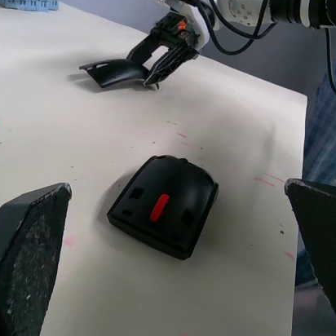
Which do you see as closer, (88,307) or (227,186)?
(88,307)

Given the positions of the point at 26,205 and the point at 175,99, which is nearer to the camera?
the point at 26,205

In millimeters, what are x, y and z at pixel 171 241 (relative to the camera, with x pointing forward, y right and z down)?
(191, 1, 44)

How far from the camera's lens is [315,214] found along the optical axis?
8.8 cm

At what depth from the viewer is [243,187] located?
298 mm

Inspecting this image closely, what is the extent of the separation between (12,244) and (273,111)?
525mm

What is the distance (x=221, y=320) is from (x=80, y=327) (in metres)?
0.074

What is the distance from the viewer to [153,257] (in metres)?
0.195

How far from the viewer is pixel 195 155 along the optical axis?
32.2 cm

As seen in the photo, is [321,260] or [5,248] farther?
[321,260]

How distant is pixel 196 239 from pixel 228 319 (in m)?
0.047

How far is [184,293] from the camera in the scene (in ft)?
0.591

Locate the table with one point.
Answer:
(75,119)

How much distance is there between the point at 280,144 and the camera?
0.418m

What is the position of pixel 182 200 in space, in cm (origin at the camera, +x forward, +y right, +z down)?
(21.1, 0.9, 2.1)

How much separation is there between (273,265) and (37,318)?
183 mm

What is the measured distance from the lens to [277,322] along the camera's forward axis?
0.182 m

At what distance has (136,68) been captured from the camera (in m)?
0.429
